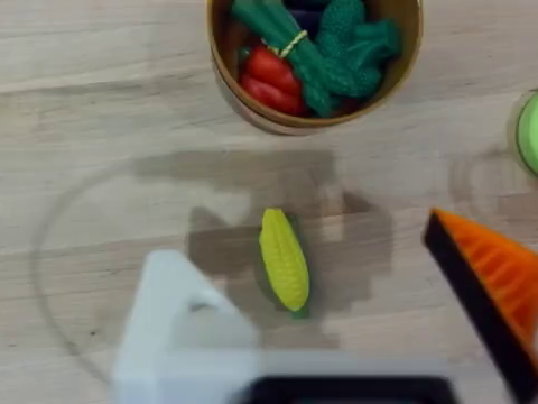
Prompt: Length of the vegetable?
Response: It's 9.3 cm long.

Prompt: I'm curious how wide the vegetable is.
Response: The vegetable: about 3.6 cm.

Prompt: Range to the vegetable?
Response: Roughly 32.6 cm.

